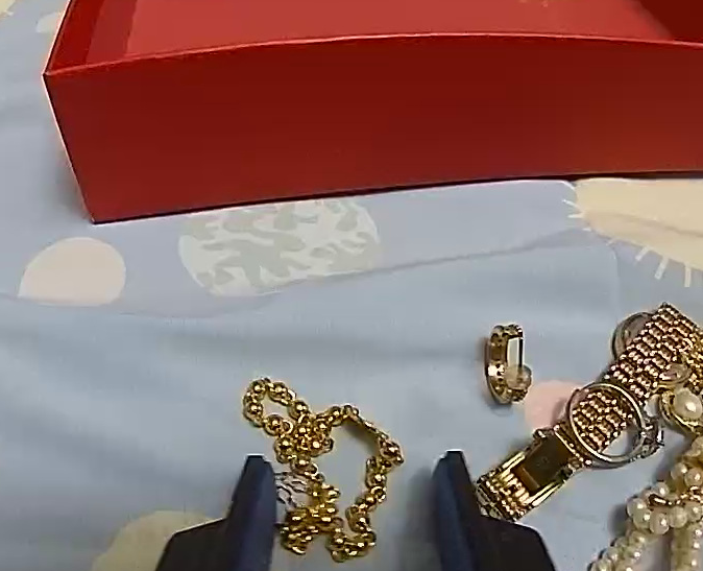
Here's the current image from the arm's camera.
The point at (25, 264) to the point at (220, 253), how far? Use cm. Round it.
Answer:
5 cm
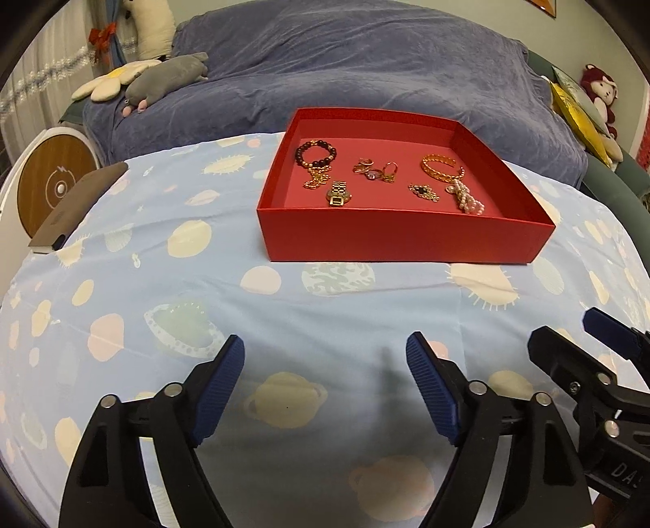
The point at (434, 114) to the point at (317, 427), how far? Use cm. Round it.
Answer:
84 cm
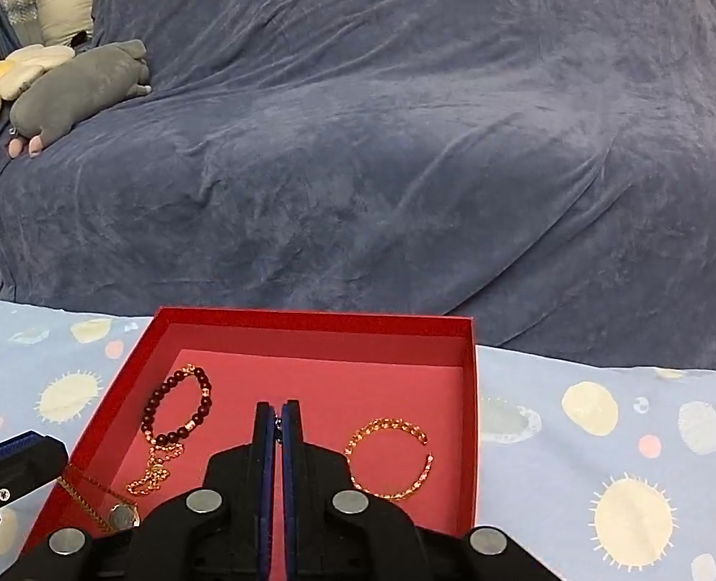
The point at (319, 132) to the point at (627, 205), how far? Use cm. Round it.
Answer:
53 cm
